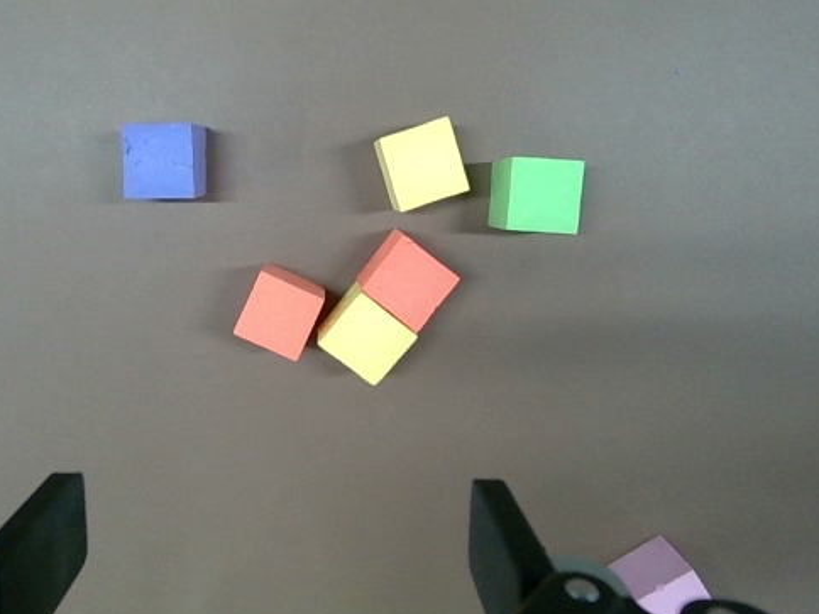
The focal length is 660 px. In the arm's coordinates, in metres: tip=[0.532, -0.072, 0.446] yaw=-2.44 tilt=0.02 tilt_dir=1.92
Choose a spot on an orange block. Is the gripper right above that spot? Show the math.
Orange block: at (283, 308)
Going straight down, the gripper lands at: (312, 284)
Offset right in the picture ≈ -0.024 m
Offset up in the picture ≈ -0.016 m
Picture right, in the arm's axes = (cos(yaw), sin(yaw)) = (cos(-2.44), sin(-2.44)) = (-0.764, -0.645)
Picture up, in the arm's axes = (-sin(yaw), cos(yaw)) = (0.645, -0.764)
Move = offset right * picture right + offset up * picture up = -0.024 * (-0.764, -0.645) + (-0.016) * (0.645, -0.764) = (0.008, 0.028) m
Goal = tip + move = (0.532, -0.072) + (0.008, 0.028) = (0.540, -0.044) m
Length of the move = sqrt(0.008^2 + 0.028^2) = 0.029 m
Lined up (within 0.02 m)? 0.029 >= 0.02, so no
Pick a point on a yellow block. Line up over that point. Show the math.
Yellow block: at (422, 164)
Going straight down, the gripper lands at: (312, 284)
Offset right in the picture ≈ 0.094 m
Offset up in the picture ≈ 0.102 m
Picture right, in the arm's axes = (cos(yaw), sin(yaw)) = (cos(-2.44), sin(-2.44)) = (-0.764, -0.645)
Picture up, in the arm's axes = (-sin(yaw), cos(yaw)) = (0.645, -0.764)
Move = offset right * picture right + offset up * picture up = 0.094 * (-0.764, -0.645) + 0.102 * (0.645, -0.764) = (-0.006, -0.139) m
Goal = tip + move = (0.532, -0.072) + (-0.006, -0.139) = (0.526, -0.211) m
Length of the move = sqrt((-0.006)^2 + (-0.139)^2) = 0.139 m
Lined up before the move (within 0.02 m)? 0.139 >= 0.02, so no
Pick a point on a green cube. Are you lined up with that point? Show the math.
Green cube: at (535, 190)
Going straight down, the gripper lands at: (312, 284)
Offset right in the picture ≈ 0.188 m
Offset up in the picture ≈ 0.080 m
Picture right, in the arm's axes = (cos(yaw), sin(yaw)) = (cos(-2.44), sin(-2.44)) = (-0.764, -0.645)
Picture up, in the arm's axes = (-sin(yaw), cos(yaw)) = (0.645, -0.764)
Move = offset right * picture right + offset up * picture up = 0.188 * (-0.764, -0.645) + 0.080 * (0.645, -0.764) = (-0.092, -0.182) m
Goal = tip + move = (0.532, -0.072) + (-0.092, -0.182) = (0.440, -0.254) m
Length of the move = sqrt((-0.092)^2 + (-0.182)^2) = 0.204 m
Lined up (within 0.02 m)? 0.204 >= 0.02, so no
